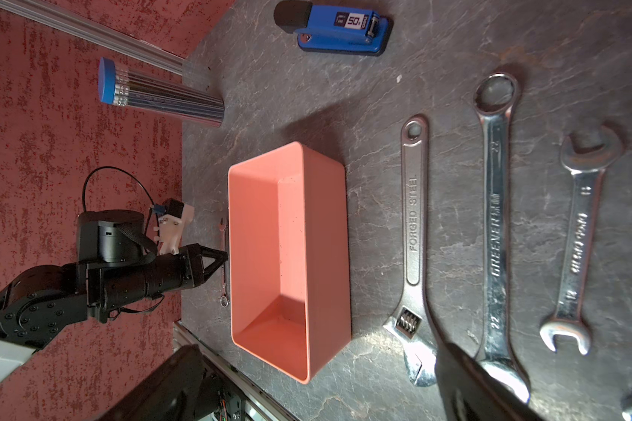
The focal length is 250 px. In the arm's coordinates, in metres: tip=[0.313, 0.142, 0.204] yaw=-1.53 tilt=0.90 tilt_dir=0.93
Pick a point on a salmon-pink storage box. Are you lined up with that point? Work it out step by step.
Salmon-pink storage box: at (290, 249)
Going straight down, the gripper lands at: (465, 285)
Offset right in the picture ≈ -0.242 m
Offset up in the picture ≈ 0.019 m
Picture right, in the arm's axes = (cos(yaw), sin(yaw)) = (cos(-1.53), sin(-1.53)) = (0.041, -0.999)
Picture up, in the arm's axes = (-sin(yaw), cos(yaw)) = (0.999, 0.041)
Move = offset right × picture right + offset up × picture up = -0.242 × (0.041, -0.999) + 0.019 × (0.999, 0.041) = (0.009, 0.243) m
Target = tip + move = (0.313, 0.142) + (0.009, 0.243) = (0.322, 0.385) m
Length of the move = √(0.009² + 0.243²) = 0.243 m
Lined up (within 0.02 m)? 0.243 ≥ 0.02, so no
